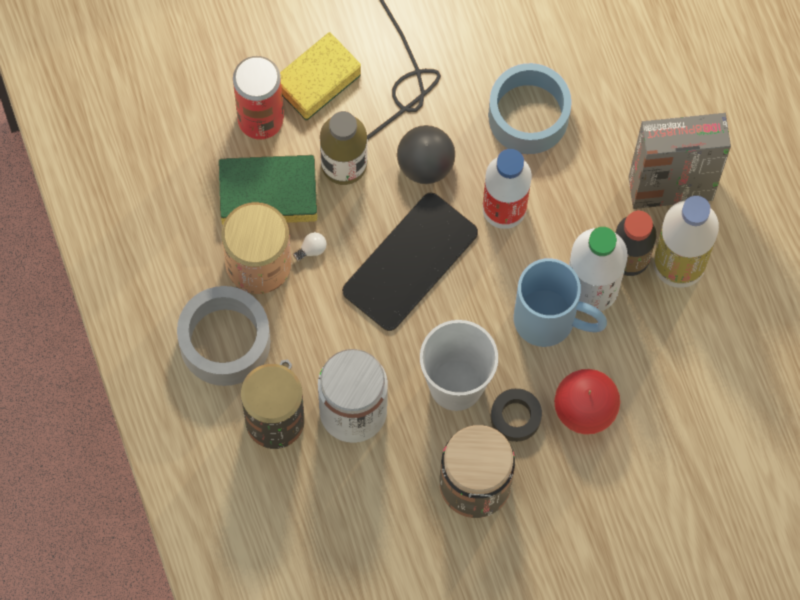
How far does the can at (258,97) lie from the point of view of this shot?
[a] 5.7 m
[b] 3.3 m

b

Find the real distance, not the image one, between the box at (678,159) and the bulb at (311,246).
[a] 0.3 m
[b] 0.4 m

b

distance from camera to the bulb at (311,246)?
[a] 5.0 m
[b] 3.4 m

b

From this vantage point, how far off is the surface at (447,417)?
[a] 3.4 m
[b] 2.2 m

a

